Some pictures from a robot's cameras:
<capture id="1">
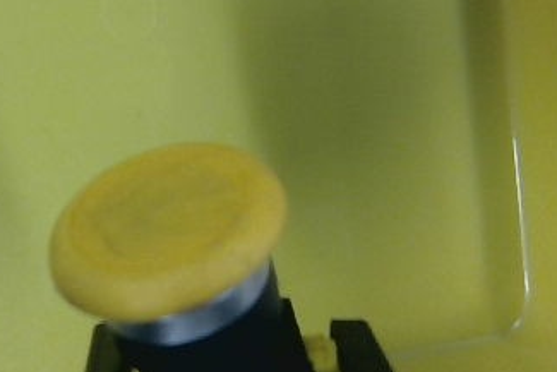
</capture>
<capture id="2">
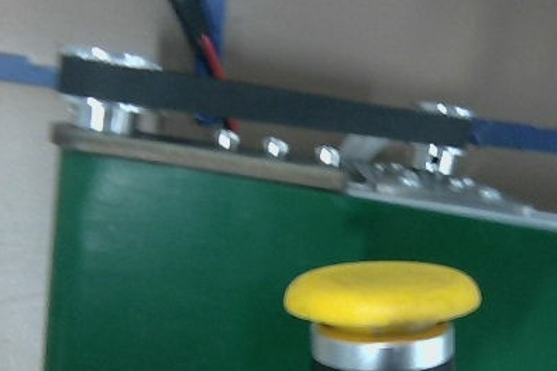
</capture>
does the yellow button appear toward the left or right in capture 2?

Right

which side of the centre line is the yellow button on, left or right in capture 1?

Left

